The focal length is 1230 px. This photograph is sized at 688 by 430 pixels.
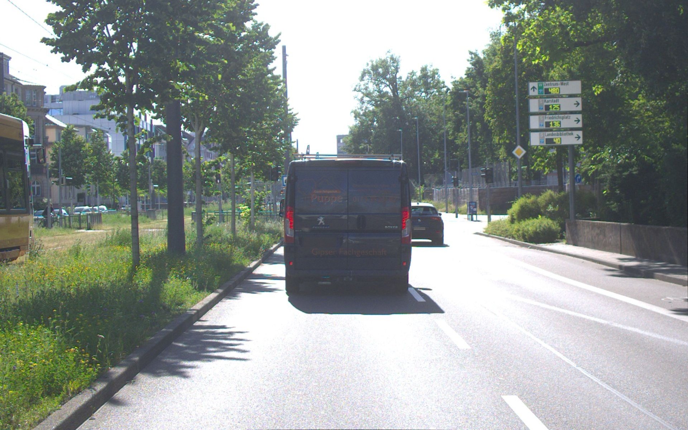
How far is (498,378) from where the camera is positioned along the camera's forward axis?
10445mm

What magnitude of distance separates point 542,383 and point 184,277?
915cm

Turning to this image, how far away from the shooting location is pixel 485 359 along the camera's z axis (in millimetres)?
11694

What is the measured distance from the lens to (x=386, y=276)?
18.7 m

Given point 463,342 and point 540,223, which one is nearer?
point 463,342

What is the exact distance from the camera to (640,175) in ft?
115

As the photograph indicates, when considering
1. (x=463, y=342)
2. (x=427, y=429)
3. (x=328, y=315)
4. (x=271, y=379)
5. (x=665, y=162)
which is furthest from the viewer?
(x=665, y=162)

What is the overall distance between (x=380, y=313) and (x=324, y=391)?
22.4ft

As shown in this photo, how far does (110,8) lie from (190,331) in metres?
8.91

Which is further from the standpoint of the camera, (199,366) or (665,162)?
(665,162)

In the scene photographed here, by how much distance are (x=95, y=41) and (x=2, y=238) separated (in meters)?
6.69

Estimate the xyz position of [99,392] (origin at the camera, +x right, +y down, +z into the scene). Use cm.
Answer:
(-176, 131, 890)

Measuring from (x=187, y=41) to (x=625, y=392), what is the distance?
38.1 ft

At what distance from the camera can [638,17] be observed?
28.0 metres

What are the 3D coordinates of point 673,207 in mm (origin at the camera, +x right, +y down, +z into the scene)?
(9330, -85, 34531)

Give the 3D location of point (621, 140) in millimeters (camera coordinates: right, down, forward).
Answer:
(10322, -2580, 45353)

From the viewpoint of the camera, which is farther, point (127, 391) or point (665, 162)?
point (665, 162)

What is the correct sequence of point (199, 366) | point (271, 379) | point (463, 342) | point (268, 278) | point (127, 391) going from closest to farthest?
point (127, 391), point (271, 379), point (199, 366), point (463, 342), point (268, 278)

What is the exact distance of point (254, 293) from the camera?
65.5ft

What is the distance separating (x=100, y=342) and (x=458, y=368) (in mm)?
3192

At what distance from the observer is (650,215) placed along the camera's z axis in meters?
34.8

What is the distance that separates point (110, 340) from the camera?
913 centimetres

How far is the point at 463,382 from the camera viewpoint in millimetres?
10152
